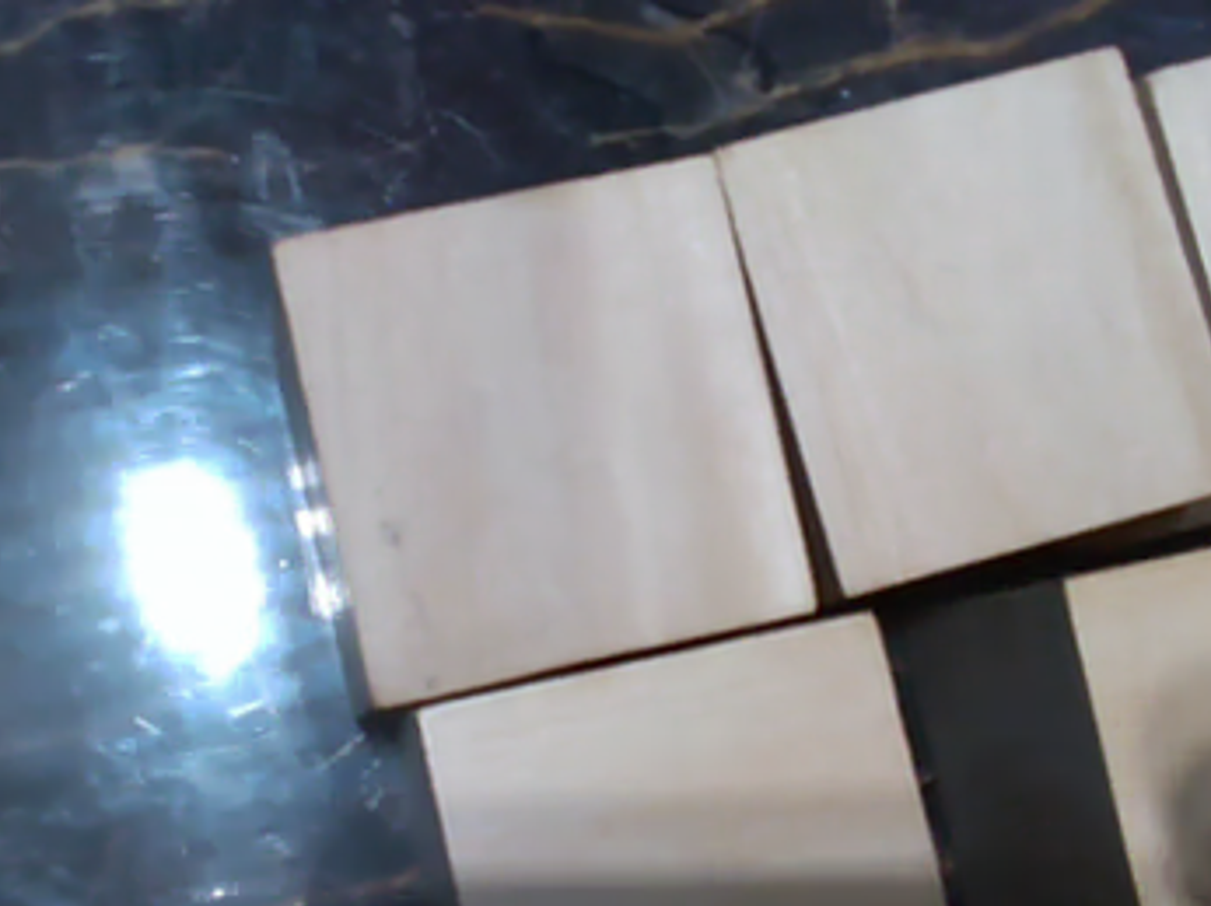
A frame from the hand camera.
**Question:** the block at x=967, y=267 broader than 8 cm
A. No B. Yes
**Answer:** A

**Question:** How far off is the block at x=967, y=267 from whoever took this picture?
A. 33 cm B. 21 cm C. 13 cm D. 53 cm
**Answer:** B

